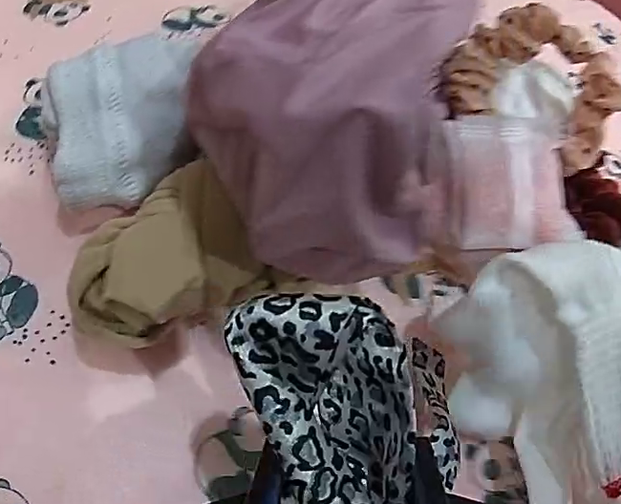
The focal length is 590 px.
Estimate how far from the lens the spot at pixel (616,94) is. Answer in a sentence. -> The photo places the spot at pixel (616,94) at a depth of 8.0 inches.
Guess how far the spot at pixel (27,25) is from the lens. Answer in a sentence. -> The spot at pixel (27,25) is at a depth of 9.3 inches.
How far off is the spot at pixel (588,282) from whoever took this picture? Answer in a sentence. -> Seen from the camera, the spot at pixel (588,282) lies at a depth of 5.7 inches.
Who's farther from the camera here, the spot at pixel (578,100) or the spot at pixel (610,283)? Answer in a sentence. -> Seen from the camera, of the spot at pixel (578,100) and the spot at pixel (610,283) the further one is the spot at pixel (578,100).
What's the depth to the spot at pixel (412,11)? Answer in a sentence. -> The spot at pixel (412,11) sits 4.2 inches from the camera.
Estimate the real-world distance between the spot at pixel (588,282) and the spot at pixel (616,94). Answer in a sentence. -> The straight-line distance between the spot at pixel (588,282) and the spot at pixel (616,94) is 4.0 inches.
From the spot at pixel (113,195), how far is the spot at pixel (578,100)? Answer in a sentence. -> The spot at pixel (113,195) and the spot at pixel (578,100) are 6.8 inches apart.
